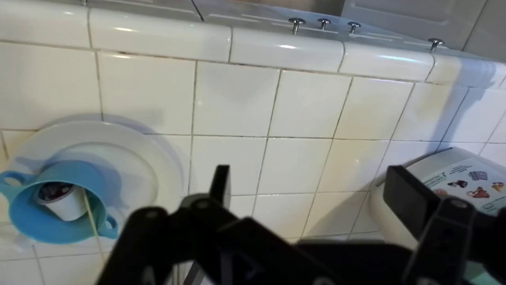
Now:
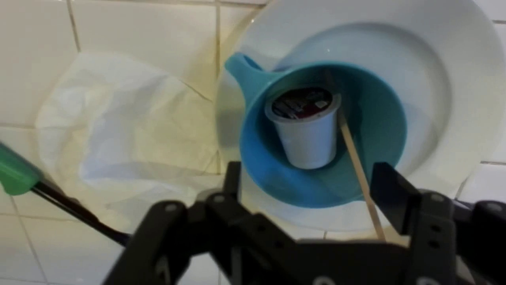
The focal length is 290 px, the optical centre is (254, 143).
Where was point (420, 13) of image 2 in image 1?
[120, 138]
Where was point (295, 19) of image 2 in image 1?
[48, 142]
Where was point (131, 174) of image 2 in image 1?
out of view
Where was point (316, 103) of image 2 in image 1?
[62, 189]
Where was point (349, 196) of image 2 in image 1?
[89, 233]
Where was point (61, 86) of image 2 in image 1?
out of view
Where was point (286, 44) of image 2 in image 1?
[47, 153]
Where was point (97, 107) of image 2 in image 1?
out of view
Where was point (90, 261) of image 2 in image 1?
out of view
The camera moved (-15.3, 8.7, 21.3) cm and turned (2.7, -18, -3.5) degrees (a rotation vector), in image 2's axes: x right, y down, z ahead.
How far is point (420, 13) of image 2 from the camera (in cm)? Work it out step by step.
Match in image 1: (120, 138)
Lens distortion: small
With the camera's turn undone = (120, 138) rotated by (-2.7, 18, 3.5) degrees = (219, 147)
Shift in x = 219 - 420 = -201 px
Pixels from centre = 219 - 254 = -35 px
Depth = (focal length · move right - pixels from centre · move ahead) / shift = (290 · (-15.3) - (-35) · 21.3) / (-201) = (-4437 - (-745.5)) / (-201) = -3691.5 / (-201) = 18.4 cm
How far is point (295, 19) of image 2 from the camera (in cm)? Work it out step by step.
Match in image 1: (48, 142)
Lens distortion: small
With the camera's turn undone = (48, 142) rotated by (-2.7, 18, 3.5) degrees = (163, 147)
Shift in x = 163 - 295 = -132 px
Pixels from centre = 163 - 254 = -91 px
Depth = (focal length · move right - pixels from centre · move ahead) / shift = (290 · (-15.3) - (-91) · 21.3) / (-132) = (-4437 - (-1938.3)) / (-132) = -2498.7 / (-132) = 18.9 cm
